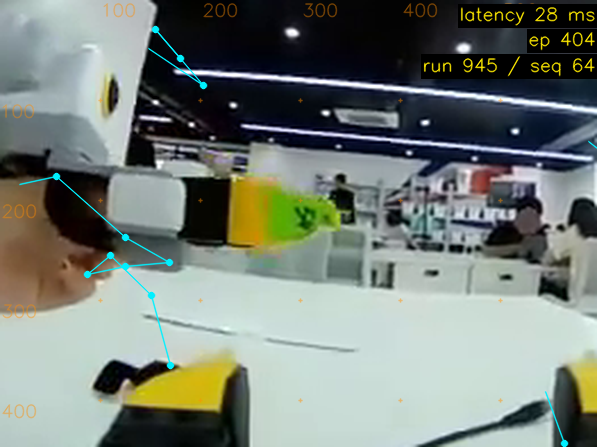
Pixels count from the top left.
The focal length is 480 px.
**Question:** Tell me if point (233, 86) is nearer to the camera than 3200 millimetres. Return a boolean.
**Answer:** false

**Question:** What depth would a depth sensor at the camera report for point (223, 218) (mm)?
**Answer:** 195 millimetres

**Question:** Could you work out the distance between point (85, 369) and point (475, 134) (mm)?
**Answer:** 5380 millimetres

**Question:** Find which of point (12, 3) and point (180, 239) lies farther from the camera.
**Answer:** point (12, 3)

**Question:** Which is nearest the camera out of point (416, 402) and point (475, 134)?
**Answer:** point (416, 402)

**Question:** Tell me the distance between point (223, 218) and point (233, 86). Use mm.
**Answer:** 5720 millimetres

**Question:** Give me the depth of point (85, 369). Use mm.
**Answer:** 402 millimetres

